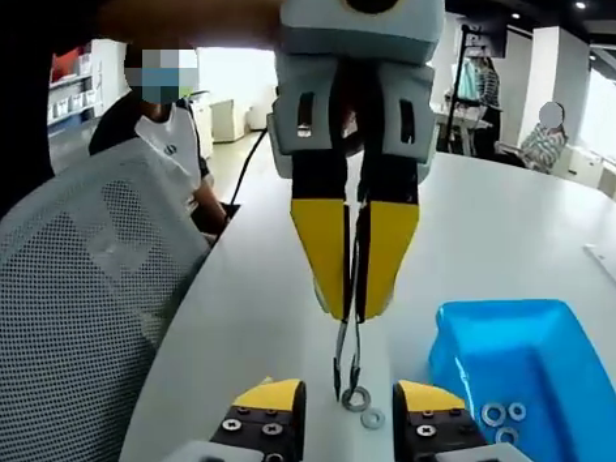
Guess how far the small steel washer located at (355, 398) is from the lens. About 0.155 m.
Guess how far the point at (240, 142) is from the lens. About 4.001 m.
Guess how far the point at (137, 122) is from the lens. About 0.570 m.
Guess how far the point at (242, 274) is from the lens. About 0.271 m.
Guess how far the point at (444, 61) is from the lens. About 2.958 m.
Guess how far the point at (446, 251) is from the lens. About 0.293 m.
